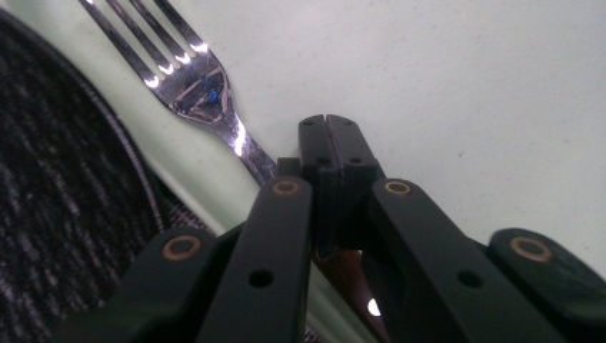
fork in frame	yes
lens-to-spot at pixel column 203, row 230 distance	2.6 inches
